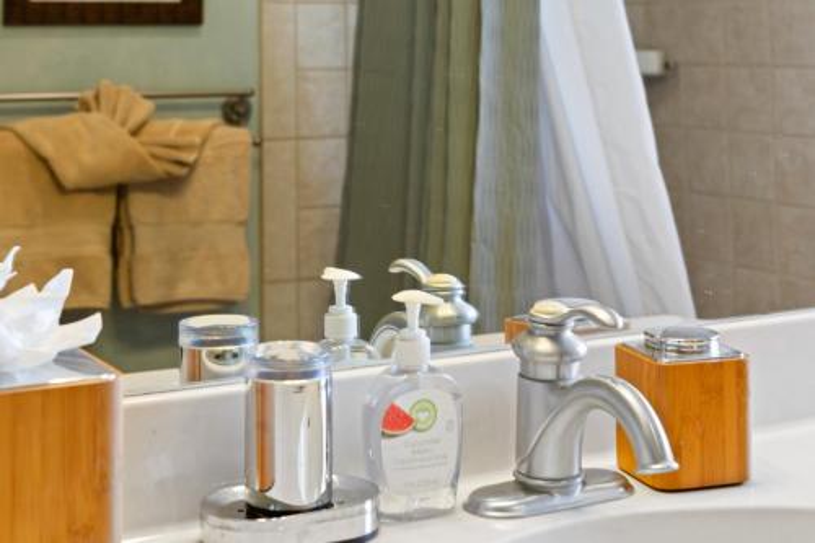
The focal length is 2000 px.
The depth of the faucet base plate at x=545, y=501 is 5.5 feet.
distance from the pump nozzle at x=413, y=333 to the bamboo container at x=691, y=406 is roughly 0.9 feet
Measured point to point, the white pump dispenser at x=413, y=426 and the stainless steel soap dispenser at x=290, y=460 are 0.4 feet apart.
